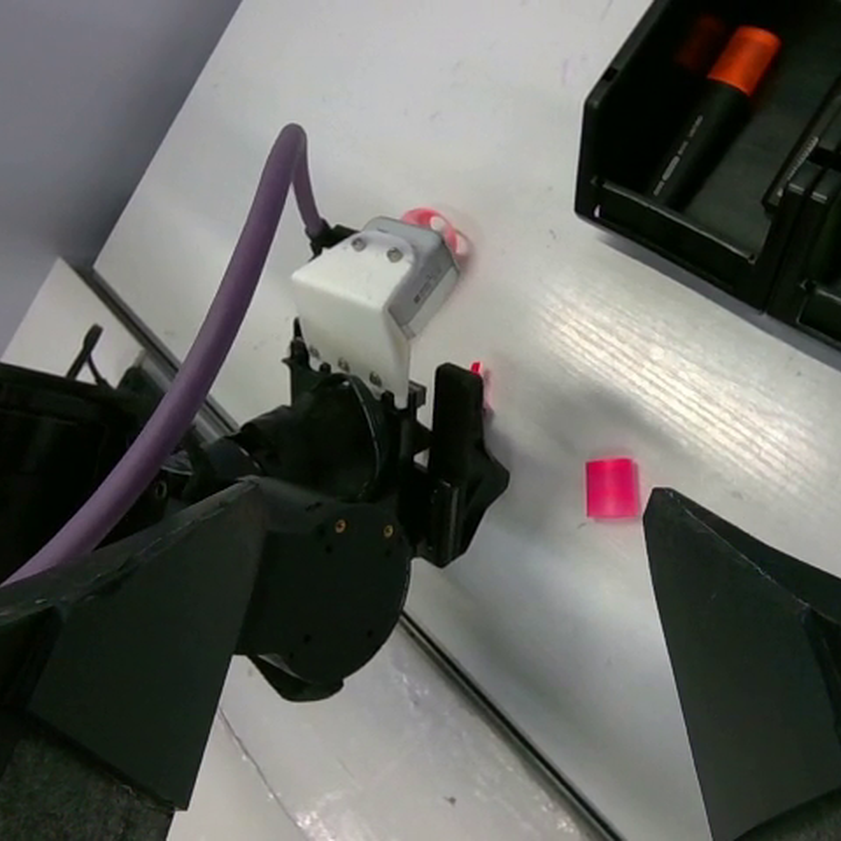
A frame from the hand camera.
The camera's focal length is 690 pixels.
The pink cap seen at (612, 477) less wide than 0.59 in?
No

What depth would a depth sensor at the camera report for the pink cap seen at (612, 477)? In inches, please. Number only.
14.3

